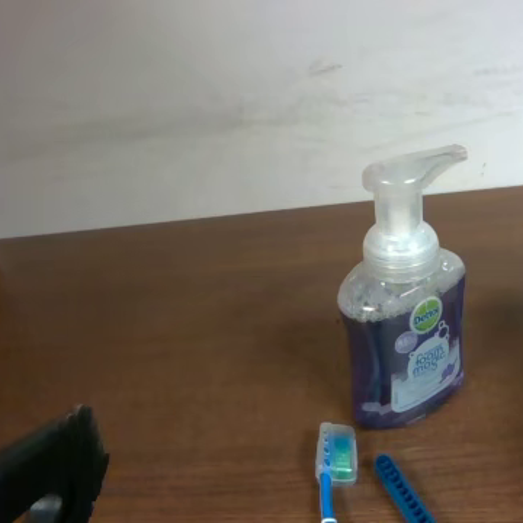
[request] how much to nudge the hand left or right for the purple soap pump bottle
Measure in centimeters. Number only. Count right as positive.
[reply] +3.7
[request] Estimate how far from the lens the purple soap pump bottle is. Measure in centimeters. Number only.
[reply] 25.5
